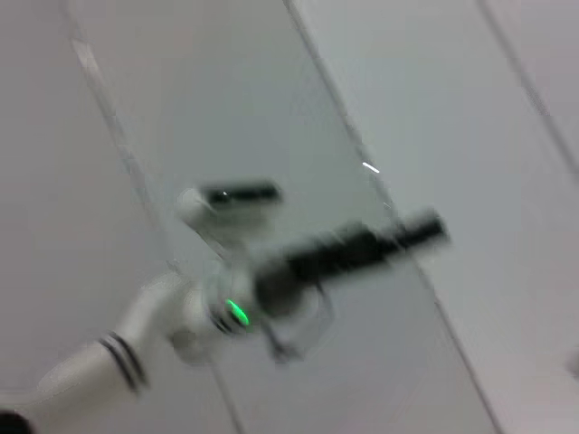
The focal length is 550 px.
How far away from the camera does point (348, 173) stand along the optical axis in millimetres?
973

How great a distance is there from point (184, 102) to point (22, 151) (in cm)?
26.2

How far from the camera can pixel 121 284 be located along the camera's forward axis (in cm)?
82.7

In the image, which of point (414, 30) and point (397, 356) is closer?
point (414, 30)

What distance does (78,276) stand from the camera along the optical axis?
81.3 cm

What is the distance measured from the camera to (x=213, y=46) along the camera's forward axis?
3.206ft

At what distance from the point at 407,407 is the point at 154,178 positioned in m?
0.555

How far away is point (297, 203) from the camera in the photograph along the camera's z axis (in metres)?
0.935

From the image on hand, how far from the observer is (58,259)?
81.2 cm

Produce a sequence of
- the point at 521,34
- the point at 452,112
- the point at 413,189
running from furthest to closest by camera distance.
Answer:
the point at 413,189, the point at 452,112, the point at 521,34

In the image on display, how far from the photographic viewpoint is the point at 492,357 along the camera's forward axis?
860 millimetres

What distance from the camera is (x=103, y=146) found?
87.7cm

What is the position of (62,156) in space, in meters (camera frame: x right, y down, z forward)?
(-0.360, -0.096, 0.856)

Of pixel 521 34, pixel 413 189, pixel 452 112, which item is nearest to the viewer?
pixel 521 34

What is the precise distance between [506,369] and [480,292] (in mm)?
128

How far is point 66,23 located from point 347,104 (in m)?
0.490

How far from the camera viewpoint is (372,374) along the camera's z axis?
0.901 m

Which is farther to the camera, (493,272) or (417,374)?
(417,374)

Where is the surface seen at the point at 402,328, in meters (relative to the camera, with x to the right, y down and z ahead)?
(0.181, 0.187, 0.933)

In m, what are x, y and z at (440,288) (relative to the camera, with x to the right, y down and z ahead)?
(0.242, 0.118, 0.921)

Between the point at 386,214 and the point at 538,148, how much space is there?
0.367m

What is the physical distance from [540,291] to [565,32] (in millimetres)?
320

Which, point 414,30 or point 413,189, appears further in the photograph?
point 413,189
